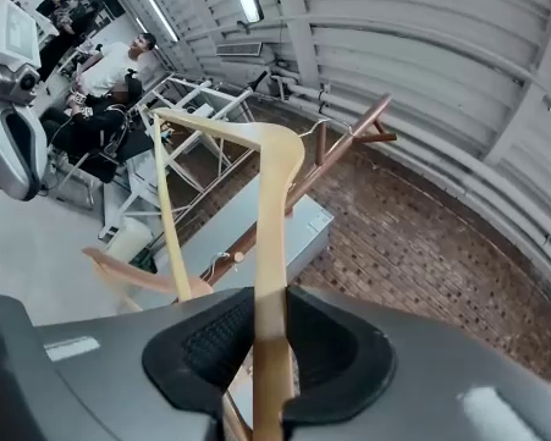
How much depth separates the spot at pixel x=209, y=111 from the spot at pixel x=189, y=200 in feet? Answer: That's about 1.1 ft.
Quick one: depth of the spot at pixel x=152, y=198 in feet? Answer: Approximately 5.3 ft.
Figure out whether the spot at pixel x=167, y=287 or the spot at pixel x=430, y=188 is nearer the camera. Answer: The closer one is the spot at pixel x=167, y=287.
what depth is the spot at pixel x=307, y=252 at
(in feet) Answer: Estimated at 3.3 ft.
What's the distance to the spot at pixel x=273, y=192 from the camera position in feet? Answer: It's roughly 0.4 ft from the lens.
